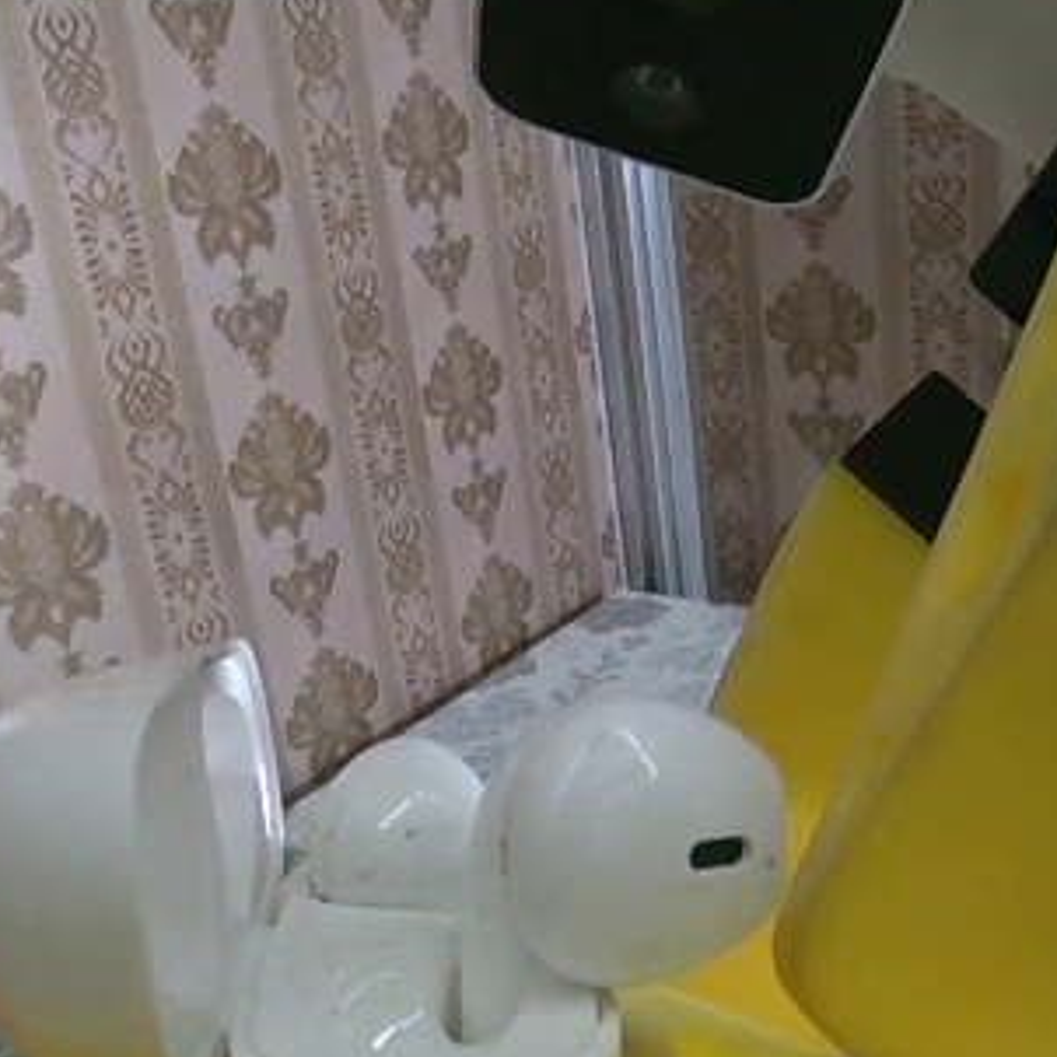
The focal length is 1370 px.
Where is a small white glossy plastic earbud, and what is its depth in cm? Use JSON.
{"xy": [628, 831], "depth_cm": 6.8}
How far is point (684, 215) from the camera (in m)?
0.822
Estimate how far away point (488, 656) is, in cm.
81.2
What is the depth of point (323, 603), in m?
0.706
